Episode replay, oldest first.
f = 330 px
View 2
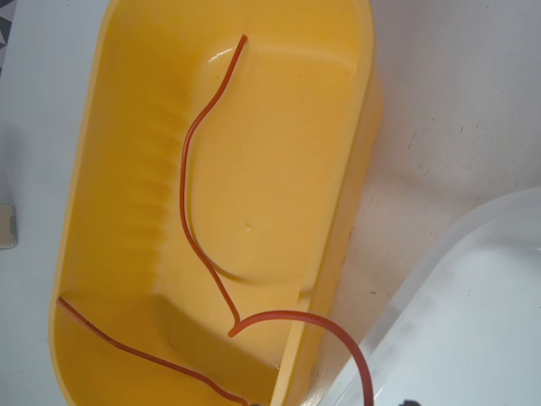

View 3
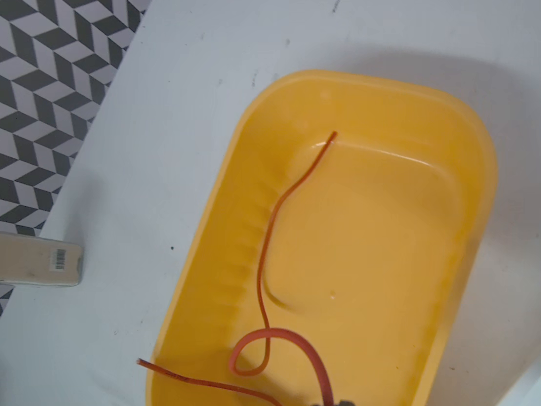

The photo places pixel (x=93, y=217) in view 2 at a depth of 22 centimetres.
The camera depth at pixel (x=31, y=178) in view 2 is 38 centimetres.
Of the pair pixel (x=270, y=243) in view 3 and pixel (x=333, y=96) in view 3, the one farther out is pixel (x=270, y=243) in view 3.
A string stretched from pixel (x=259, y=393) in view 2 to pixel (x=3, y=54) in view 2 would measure 47 centimetres.
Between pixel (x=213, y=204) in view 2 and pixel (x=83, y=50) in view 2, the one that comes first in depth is pixel (x=213, y=204) in view 2.
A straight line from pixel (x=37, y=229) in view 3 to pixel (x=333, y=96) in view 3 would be 43 centimetres long.
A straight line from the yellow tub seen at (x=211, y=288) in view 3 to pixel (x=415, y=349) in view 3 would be 15 centimetres long.
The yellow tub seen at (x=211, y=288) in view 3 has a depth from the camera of 24 centimetres.
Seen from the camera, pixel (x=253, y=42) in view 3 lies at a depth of 36 centimetres.
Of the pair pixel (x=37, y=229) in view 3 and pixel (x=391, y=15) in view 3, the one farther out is pixel (x=37, y=229) in view 3.
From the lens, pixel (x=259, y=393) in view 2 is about 20 centimetres away.
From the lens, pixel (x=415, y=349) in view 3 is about 19 centimetres away.
